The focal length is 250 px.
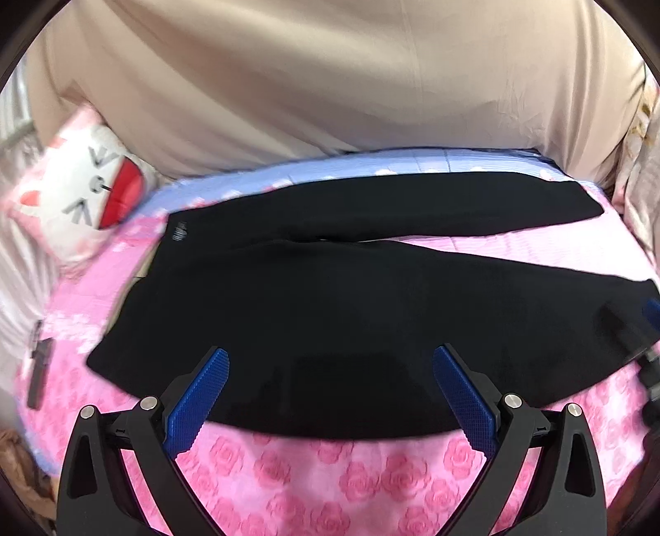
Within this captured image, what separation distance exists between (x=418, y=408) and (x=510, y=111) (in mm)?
512

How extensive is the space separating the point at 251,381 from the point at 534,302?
0.985ft

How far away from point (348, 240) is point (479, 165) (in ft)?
1.18

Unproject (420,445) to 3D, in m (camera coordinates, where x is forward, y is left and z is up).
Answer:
(0.156, -0.068, -0.128)

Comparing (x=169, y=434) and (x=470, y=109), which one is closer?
(x=169, y=434)

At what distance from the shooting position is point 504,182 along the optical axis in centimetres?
35.7

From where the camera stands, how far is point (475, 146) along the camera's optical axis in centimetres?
43.2

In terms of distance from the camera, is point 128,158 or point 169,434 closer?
point 169,434

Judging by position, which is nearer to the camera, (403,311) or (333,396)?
(333,396)

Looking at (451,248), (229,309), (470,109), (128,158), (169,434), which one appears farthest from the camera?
(128,158)

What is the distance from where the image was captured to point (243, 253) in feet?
0.98

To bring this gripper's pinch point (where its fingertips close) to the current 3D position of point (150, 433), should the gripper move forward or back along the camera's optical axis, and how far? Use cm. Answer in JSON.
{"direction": "back", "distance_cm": 8.0}

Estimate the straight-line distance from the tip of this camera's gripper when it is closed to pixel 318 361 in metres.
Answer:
0.09

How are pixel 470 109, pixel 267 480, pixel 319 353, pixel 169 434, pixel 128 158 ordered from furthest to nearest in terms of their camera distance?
pixel 128 158 > pixel 470 109 > pixel 319 353 > pixel 267 480 > pixel 169 434

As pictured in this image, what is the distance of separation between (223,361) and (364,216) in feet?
0.77

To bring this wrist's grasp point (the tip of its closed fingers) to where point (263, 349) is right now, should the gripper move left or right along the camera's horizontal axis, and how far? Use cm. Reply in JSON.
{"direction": "left", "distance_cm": 6.2}

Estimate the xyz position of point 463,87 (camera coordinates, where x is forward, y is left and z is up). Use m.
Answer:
(0.288, -0.215, 0.311)

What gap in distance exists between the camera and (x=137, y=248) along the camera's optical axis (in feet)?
1.30

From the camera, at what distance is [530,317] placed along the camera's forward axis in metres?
0.20

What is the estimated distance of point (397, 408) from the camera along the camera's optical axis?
0.18 metres

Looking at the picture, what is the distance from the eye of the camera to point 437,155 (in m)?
0.45

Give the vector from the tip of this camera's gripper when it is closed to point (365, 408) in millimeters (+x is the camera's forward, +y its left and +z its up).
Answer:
(50, -27, -68)

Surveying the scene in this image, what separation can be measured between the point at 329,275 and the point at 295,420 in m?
0.15

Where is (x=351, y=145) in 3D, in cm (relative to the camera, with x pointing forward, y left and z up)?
(46.0, -4.0, 26.2)

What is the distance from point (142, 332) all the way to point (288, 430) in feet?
0.71

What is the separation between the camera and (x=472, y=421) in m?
0.07

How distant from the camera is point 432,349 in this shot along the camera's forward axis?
0.674 feet
